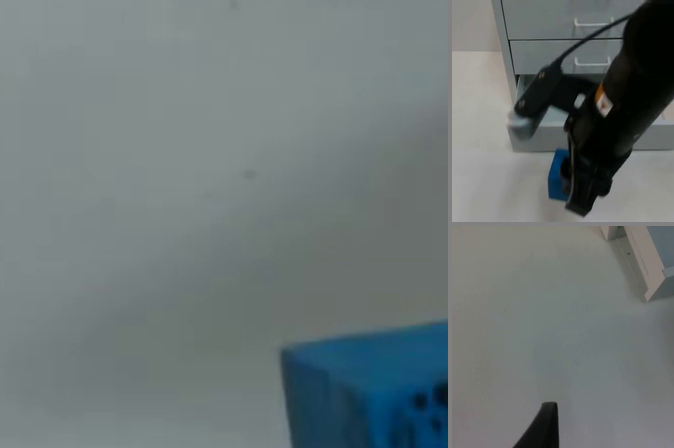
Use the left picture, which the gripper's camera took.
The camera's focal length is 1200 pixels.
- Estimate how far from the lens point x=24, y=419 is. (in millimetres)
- The camera is 227 millimetres from point x=24, y=419.
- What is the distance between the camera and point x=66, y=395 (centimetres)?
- The depth is 22.8 centimetres.
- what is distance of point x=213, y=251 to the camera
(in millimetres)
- Looks like 230 millimetres.
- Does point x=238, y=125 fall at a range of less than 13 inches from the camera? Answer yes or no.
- yes
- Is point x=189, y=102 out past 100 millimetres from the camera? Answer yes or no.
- yes
